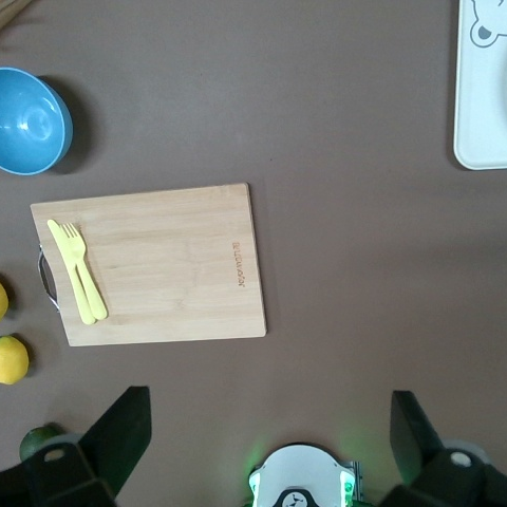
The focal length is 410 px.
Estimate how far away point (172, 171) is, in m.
0.592
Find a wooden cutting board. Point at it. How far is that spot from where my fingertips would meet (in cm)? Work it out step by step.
Where the fingertips would meet: at (271, 412), depth ≈ 16.4 cm
Wooden cutting board: at (172, 264), depth ≈ 61.9 cm
Ahead = object depth − fingertip depth = 61.9 − 16.4 = 45.5 cm
Right of the fingertips ≈ -17.8 cm
Down from the fingertips ≈ -5.2 cm
Distance = √(ahead² + right² + down²) = √(45.5² + (-17.8)² + (-5.2)²) = 49.1 cm
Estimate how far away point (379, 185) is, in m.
0.580
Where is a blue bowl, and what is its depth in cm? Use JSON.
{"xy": [20, 126], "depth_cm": 57.2}
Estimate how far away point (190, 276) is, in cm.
62.3
